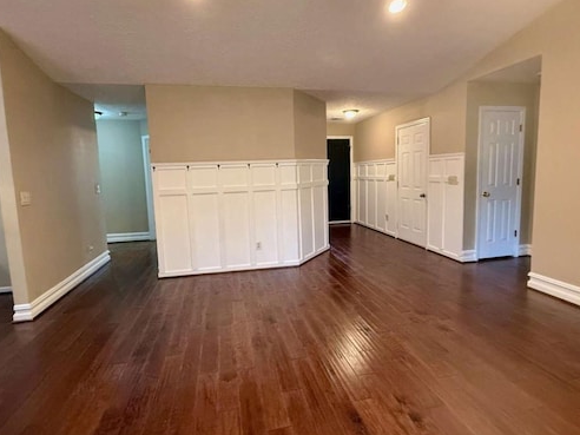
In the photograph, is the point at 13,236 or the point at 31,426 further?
the point at 13,236

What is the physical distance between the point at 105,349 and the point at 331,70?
3.59 m

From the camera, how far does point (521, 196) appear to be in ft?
14.9

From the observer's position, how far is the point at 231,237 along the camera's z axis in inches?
166

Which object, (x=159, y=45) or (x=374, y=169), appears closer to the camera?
(x=159, y=45)

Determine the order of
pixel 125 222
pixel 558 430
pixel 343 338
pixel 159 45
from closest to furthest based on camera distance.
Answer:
pixel 558 430
pixel 343 338
pixel 159 45
pixel 125 222

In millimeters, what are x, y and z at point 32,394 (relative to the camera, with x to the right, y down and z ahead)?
(-1546, 1053, 1979)

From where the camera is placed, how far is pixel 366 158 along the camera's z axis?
7.00 metres

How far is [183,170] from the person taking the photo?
3.94 m

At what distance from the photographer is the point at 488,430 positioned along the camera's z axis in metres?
1.64

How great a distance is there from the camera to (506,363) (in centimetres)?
218

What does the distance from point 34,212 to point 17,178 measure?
1.40 feet

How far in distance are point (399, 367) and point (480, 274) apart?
7.98 ft

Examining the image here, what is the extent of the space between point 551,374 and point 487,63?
3.33 m

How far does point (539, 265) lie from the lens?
3400mm

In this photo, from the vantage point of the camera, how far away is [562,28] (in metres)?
2.91

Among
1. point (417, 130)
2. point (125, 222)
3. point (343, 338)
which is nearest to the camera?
point (343, 338)

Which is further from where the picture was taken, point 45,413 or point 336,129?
point 336,129

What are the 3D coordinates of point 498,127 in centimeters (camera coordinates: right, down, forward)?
(279, -122, 427)

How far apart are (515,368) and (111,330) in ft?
9.89

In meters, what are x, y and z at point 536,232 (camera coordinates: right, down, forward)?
(2.60, 0.15, 3.41)

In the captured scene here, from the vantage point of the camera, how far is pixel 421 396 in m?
1.88

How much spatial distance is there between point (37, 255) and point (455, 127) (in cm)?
514
